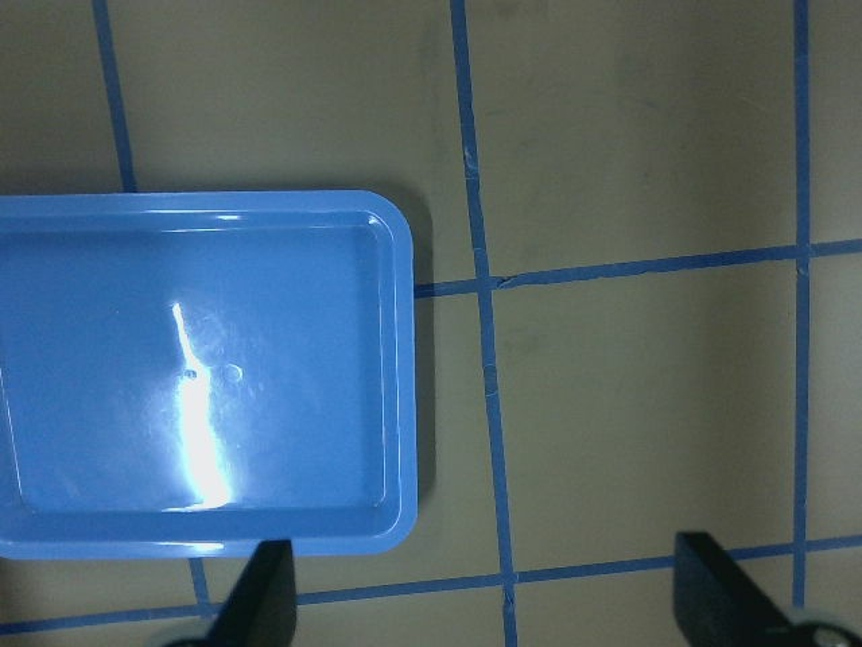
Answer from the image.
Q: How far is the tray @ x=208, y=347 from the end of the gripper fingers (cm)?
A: 35.9 cm
